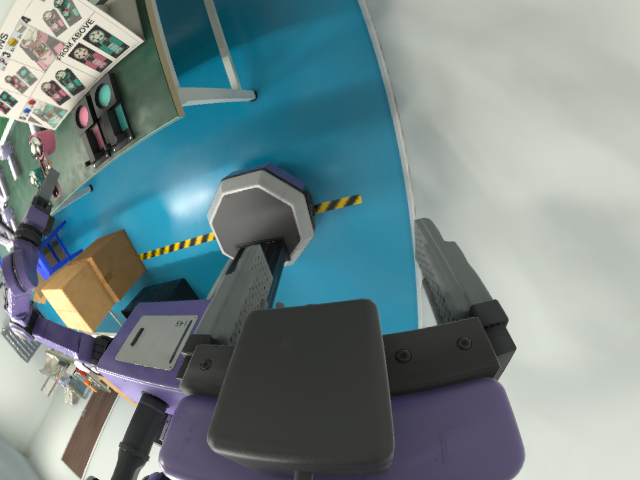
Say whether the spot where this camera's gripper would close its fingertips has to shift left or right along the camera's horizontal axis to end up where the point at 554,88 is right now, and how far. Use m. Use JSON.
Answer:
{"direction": "right", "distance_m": 0.248}

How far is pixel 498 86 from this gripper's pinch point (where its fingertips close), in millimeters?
366

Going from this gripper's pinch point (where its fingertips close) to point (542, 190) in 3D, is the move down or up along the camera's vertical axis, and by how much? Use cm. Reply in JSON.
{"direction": "up", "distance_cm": 7.3}

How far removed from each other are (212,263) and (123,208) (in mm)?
759

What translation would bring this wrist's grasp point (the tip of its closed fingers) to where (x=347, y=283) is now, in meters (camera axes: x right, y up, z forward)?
(0.159, -0.262, 1.405)

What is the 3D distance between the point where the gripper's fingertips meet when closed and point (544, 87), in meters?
0.31

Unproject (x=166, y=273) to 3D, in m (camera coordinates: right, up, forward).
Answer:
(-1.124, -0.245, 1.633)

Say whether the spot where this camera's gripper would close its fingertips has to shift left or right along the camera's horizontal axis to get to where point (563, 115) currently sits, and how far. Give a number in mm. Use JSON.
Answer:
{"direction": "right", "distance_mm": 256}

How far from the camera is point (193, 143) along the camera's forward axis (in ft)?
3.80

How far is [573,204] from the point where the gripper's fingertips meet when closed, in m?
0.29

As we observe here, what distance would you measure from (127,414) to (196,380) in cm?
392.8

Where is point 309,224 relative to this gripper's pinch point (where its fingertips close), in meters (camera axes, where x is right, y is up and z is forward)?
(-0.059, 0.076, 0.988)

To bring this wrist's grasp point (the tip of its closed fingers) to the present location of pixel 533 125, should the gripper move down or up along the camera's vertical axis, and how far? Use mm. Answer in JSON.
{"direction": "up", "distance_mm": 155}

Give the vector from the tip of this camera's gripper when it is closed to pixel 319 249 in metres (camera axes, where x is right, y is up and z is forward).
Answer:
(-0.015, -0.047, 1.289)

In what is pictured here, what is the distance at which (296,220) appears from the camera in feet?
3.55

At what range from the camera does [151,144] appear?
3.793ft

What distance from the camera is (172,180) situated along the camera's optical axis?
1267 mm

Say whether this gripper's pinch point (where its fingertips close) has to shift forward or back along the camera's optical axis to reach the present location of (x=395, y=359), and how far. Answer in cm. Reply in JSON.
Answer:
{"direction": "back", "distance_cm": 9.7}

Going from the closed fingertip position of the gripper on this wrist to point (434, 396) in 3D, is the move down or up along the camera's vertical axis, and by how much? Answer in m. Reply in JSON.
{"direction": "down", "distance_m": 0.030}

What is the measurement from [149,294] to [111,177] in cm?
88.0
